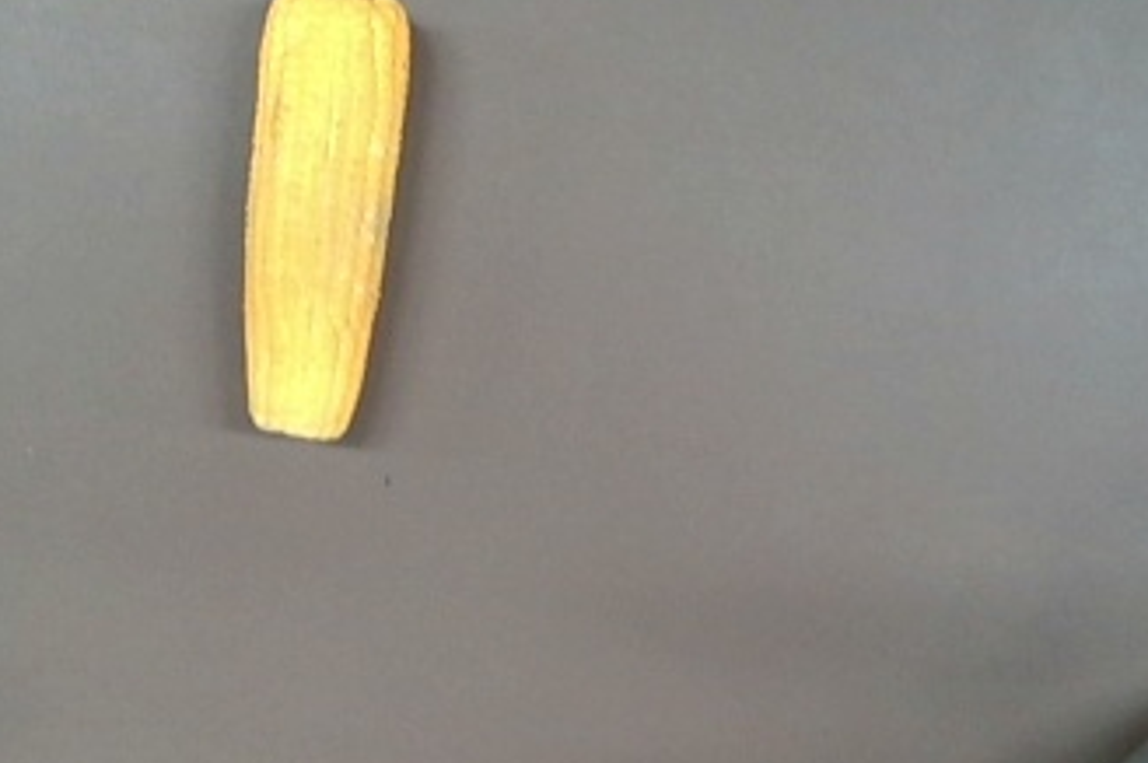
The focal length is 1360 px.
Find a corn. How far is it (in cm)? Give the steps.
Pixel: (334, 36)
Edges: (250, 202), (390, 215)
Span in pixels = sqrt((390 - 250)**2 + (215 - 202)**2) = 141 px
Physical span ~ 4.8 cm
Depth = focal length * physical span / span in pixels = 1360 * 4.8 / 141 = 46.3 cm
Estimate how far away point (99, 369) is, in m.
0.511
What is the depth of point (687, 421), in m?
0.524
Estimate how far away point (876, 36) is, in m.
0.492
